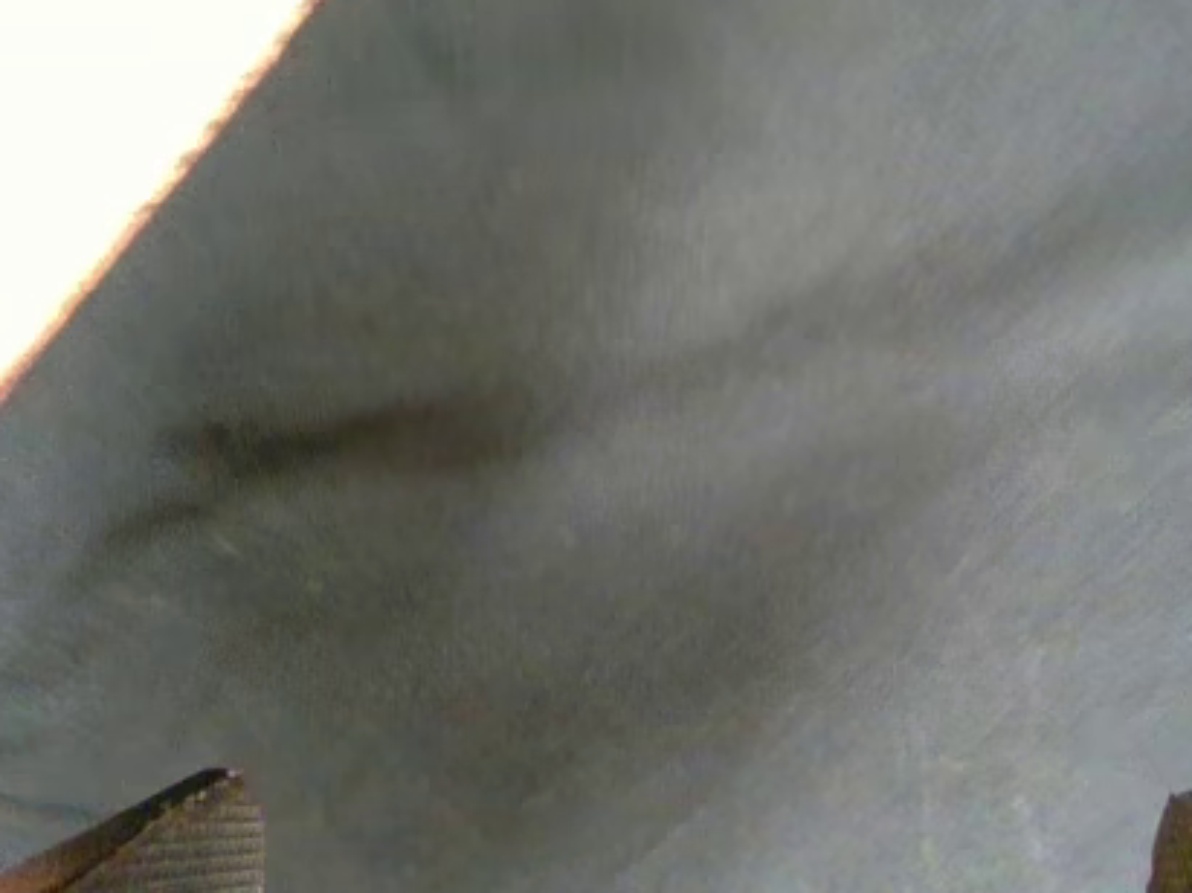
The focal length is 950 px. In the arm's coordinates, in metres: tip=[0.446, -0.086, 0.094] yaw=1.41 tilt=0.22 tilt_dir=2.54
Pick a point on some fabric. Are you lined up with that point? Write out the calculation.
Fabric: pixel (633, 476)
Spot straight below the gripper: (661, 540)
Error right in the image: about -0.006 m
Error up in the image: about 0.013 m
Image right, in the arm's axes = (cos(yaw), sin(yaw)) = (cos(1.41), sin(1.41)) = (0.160, 0.987)
Image up, in the arm's axes = (-sin(yaw), cos(yaw)) = (-0.987, 0.160)
Move = error right * image right + error up * image up = -0.006 * (0.160, 0.987) + 0.013 * (-0.987, 0.160) = (-0.014, -0.004) m
New position = tip + move = (0.446, -0.086) + (-0.014, -0.004) = (0.432, -0.090) m
Distance to move = sqrt((-0.014)^2 + (-0.004)^2) = 0.015 m
Lined up (within 0.02 m)? 0.015 < 0.02, so yes
